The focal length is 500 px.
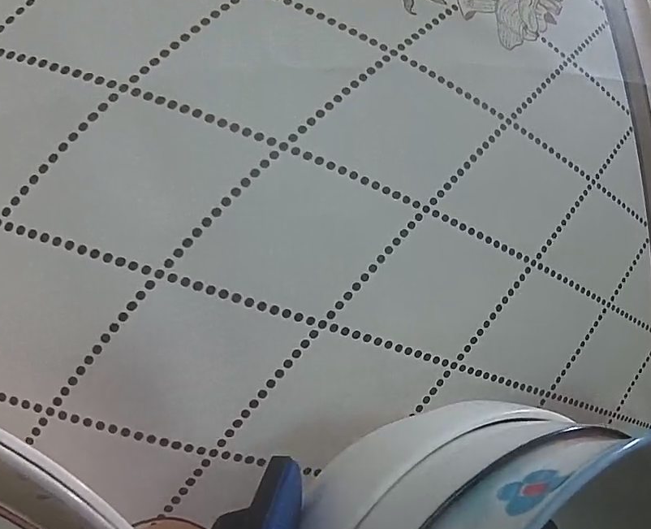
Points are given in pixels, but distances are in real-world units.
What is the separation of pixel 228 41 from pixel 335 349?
0.393 ft

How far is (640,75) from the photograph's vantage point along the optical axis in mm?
241

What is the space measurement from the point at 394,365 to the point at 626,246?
15.2 centimetres

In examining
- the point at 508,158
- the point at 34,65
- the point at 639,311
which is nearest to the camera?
the point at 34,65

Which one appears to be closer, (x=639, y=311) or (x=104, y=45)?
(x=104, y=45)

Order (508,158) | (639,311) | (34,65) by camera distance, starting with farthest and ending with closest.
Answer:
(639,311) > (508,158) > (34,65)

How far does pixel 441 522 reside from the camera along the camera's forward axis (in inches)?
2.91

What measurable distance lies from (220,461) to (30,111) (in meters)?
0.141

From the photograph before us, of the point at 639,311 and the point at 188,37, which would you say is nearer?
the point at 188,37

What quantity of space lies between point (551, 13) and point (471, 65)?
0.229 ft

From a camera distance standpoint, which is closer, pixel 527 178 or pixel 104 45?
pixel 104 45

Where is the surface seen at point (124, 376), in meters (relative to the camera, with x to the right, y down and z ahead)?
(-0.069, 0.035, 0.155)

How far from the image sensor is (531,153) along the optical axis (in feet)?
0.691

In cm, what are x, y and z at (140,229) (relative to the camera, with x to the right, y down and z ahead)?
(-6.1, -1.3, 15.7)

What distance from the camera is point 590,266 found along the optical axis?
22.5cm

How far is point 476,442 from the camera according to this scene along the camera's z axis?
0.293ft

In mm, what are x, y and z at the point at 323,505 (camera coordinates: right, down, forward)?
(-1, 53, 101)

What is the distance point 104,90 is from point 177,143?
1.31 inches

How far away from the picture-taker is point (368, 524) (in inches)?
3.33

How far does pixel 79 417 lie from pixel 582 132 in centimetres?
25.3

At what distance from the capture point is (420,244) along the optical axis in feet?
0.630

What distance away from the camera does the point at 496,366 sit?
0.676 feet

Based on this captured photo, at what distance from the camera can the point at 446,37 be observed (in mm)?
194
